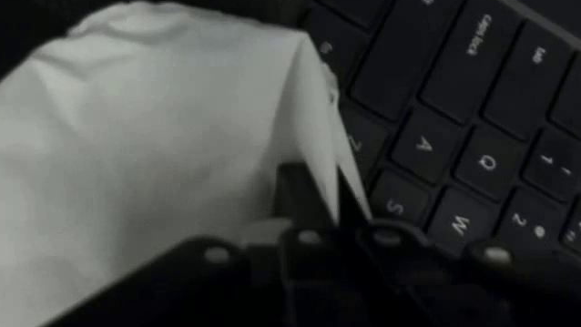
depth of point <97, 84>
It's 15.8 cm away.
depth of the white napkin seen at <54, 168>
It's 15.6 cm away.
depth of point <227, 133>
It's 16.5 cm away.
